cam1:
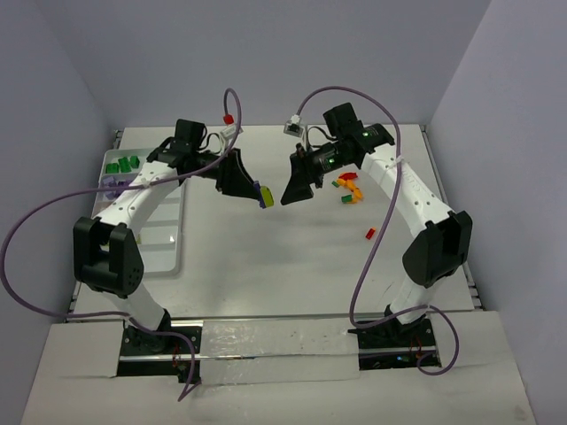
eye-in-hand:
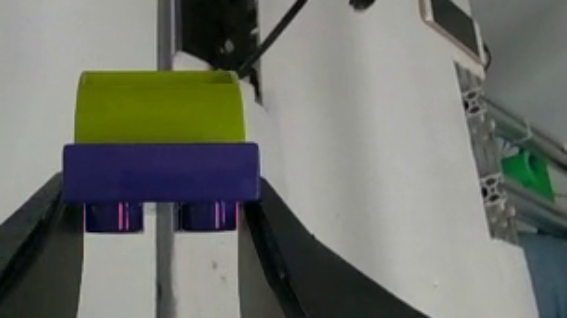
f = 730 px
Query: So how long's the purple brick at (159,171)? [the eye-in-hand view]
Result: 1.2 inches.
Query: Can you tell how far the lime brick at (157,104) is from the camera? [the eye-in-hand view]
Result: 5.2 inches.
